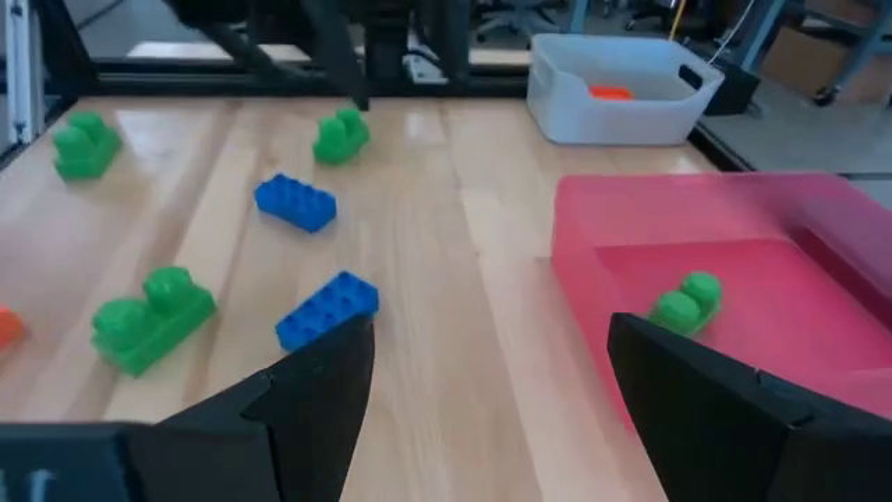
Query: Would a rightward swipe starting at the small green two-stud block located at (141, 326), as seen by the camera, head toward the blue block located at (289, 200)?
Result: Yes.
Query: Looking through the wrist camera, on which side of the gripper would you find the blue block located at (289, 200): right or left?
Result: Left.
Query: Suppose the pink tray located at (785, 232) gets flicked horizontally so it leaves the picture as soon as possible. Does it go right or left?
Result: Right.
